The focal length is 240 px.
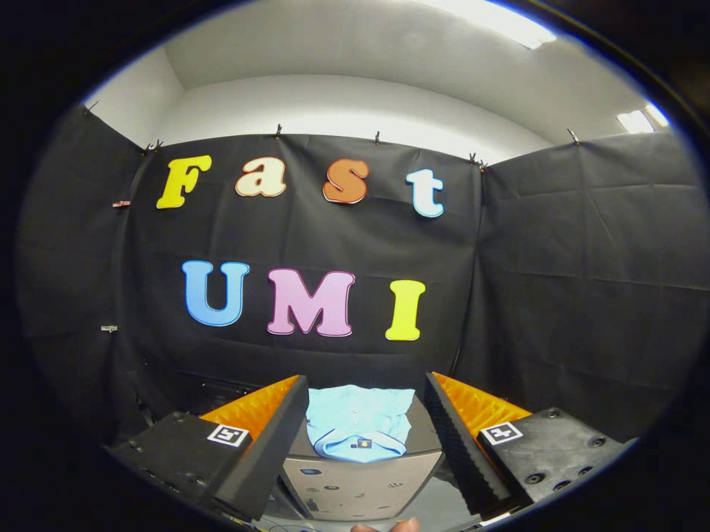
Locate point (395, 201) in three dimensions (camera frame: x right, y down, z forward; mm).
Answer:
(177, -334, 1043)

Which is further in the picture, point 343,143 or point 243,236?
point 343,143

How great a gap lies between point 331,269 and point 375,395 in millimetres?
598

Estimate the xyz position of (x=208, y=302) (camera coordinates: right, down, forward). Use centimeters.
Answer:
(-62.7, 17.0, 88.7)

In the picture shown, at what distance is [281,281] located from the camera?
95.6 centimetres

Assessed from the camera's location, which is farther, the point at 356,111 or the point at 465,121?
the point at 465,121

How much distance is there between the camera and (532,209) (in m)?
0.77

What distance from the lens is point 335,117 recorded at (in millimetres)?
1072

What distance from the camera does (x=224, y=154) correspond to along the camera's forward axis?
3.120 ft

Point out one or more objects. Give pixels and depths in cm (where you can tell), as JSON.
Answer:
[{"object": "folded light blue shirt", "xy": [357, 423], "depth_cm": 41.2}, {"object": "small grey washing machine", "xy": [359, 484]}]

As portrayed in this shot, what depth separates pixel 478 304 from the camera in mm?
1009

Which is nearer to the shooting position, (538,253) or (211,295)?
(538,253)

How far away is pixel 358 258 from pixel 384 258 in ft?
0.37

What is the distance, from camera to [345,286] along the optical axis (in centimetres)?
99.5

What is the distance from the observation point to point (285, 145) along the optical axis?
3.297 feet

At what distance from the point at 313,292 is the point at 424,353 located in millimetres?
595

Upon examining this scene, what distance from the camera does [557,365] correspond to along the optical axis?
1.774 ft

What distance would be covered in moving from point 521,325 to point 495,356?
0.665 feet
